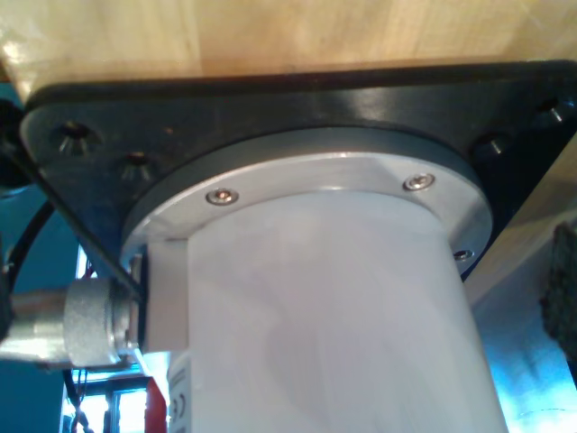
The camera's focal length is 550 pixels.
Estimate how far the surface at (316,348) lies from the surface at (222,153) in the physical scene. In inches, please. ~2 inches.
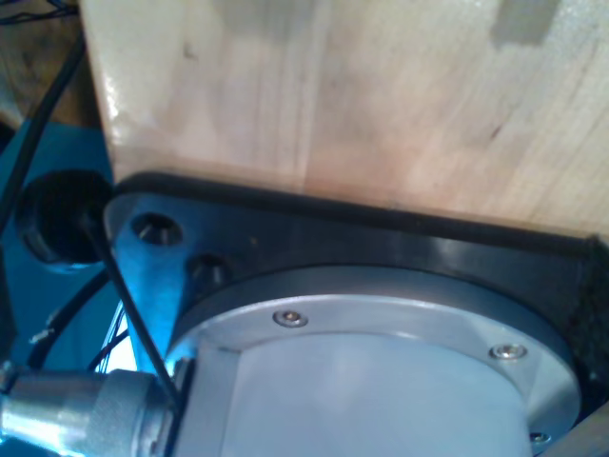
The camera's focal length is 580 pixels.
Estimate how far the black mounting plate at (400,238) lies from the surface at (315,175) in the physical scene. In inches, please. ~1 inch.
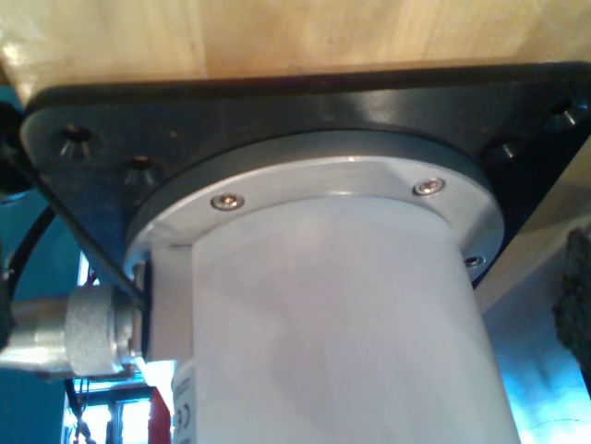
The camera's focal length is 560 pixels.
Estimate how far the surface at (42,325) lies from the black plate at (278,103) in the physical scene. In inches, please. ~3 inches.
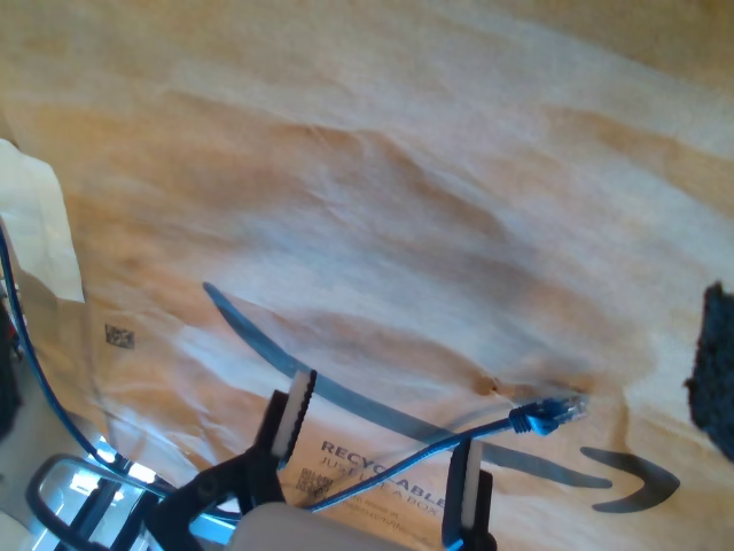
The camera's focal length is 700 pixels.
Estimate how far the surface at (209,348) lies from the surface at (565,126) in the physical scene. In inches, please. ~11 inches.
